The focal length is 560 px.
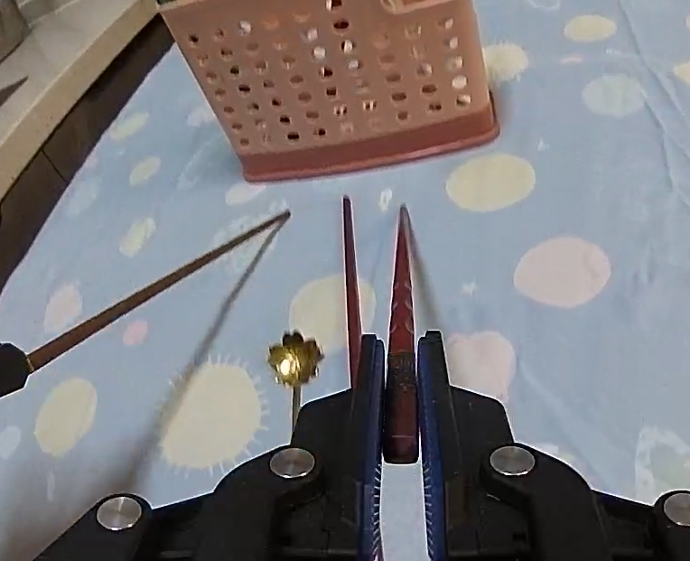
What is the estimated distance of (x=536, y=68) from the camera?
0.377 metres

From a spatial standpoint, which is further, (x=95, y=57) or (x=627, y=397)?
(x=95, y=57)

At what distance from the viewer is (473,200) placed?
0.316 m

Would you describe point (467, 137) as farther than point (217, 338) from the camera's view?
Yes

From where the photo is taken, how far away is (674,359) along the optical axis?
0.214 meters

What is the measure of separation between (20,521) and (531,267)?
328mm

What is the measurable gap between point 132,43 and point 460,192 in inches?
23.77

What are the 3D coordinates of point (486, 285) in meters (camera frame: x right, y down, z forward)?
(0.071, 0.003, 0.276)

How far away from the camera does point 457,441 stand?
0.083 m

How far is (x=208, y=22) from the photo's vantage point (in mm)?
298

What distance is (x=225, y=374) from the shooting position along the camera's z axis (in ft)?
0.971

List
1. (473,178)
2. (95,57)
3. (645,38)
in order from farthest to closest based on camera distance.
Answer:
(95,57)
(645,38)
(473,178)

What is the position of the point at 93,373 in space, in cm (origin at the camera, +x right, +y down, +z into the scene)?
(-16.0, 6.2, 32.9)

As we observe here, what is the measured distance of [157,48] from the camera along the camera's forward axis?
760 millimetres

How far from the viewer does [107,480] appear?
0.276 meters

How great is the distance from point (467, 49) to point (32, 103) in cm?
50.5

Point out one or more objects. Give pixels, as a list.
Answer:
- red chopstick (402, 304)

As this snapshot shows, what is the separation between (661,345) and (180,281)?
0.926 ft
